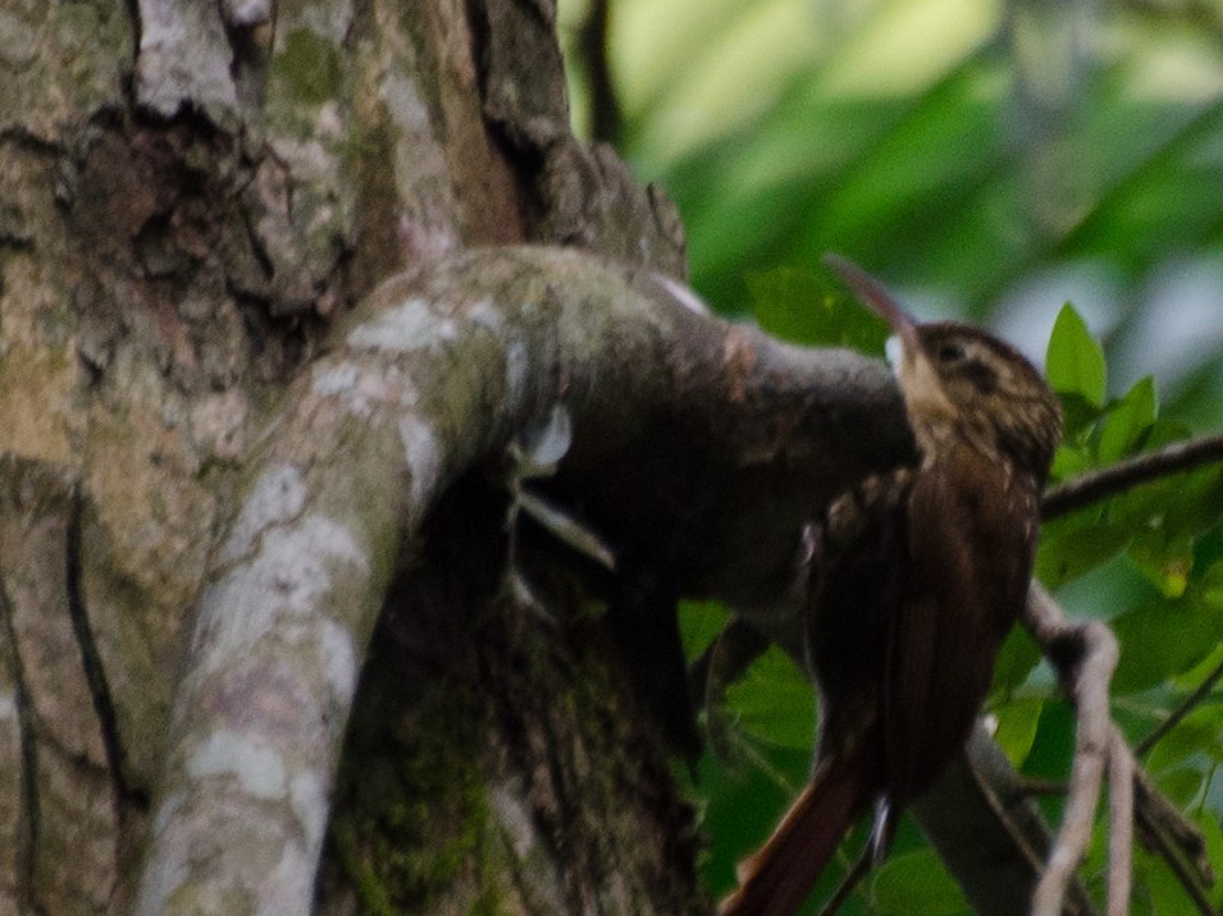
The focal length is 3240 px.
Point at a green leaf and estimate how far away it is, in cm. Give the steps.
Location: (813, 310)
Endpoints: (746, 285), (885, 340)
Size in the image = sqrt((885 - 746)^2 + (340 - 285)^2) = 149 px
Real size: about 3.5 cm
Distance from the camera = focal length * real size / size in the image = 3240 * 3.5 / 149 = 76.1 cm
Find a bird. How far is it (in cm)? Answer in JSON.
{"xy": [905, 607], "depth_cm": 90.6}
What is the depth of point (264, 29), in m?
0.602
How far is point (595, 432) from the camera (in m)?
0.610
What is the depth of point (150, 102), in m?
0.583
